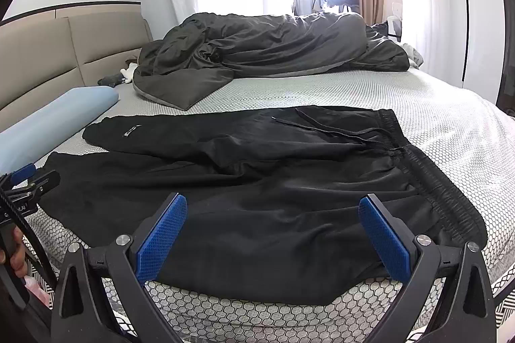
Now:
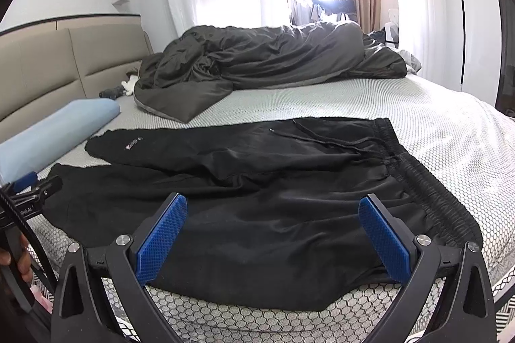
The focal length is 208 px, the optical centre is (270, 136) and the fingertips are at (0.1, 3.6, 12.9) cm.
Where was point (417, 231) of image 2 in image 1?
[421, 226]
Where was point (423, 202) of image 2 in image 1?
[429, 194]
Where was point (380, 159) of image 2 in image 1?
[384, 150]
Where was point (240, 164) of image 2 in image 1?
[242, 151]
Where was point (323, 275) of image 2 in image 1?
[329, 268]
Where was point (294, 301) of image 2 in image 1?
[300, 295]
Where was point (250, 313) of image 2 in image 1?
[254, 307]
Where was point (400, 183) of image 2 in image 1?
[405, 175]
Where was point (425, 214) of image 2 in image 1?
[431, 207]
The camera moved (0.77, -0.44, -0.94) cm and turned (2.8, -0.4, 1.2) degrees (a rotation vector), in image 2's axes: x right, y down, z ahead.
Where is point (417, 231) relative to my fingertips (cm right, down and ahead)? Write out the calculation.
In image 1: (421, 226)
Lens distortion: too large to triangulate
Estimated depth ≈ 15.6 cm
Right of the camera ≈ 15.1 cm
Down from the camera ≈ 9.8 cm
Offset = (right, down, depth) − fingertips = (15.1, 9.8, 15.6) − (0.1, 3.6, 12.9) = (15.0, 6.2, 2.7) cm
Is that point where the fingertips would close? no
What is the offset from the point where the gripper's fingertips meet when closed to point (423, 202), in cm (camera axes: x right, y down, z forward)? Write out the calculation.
In image 1: (429, 194)
Lens distortion: too large to triangulate
Estimated depth ≈ 19.7 cm
Right of the camera ≈ 19.1 cm
Down from the camera ≈ 8.3 cm
Offset = (right, down, depth) − fingertips = (19.1, 8.3, 19.7) − (0.1, 3.6, 12.9) = (19.0, 4.7, 6.8) cm
Is that point where the fingertips would close? no
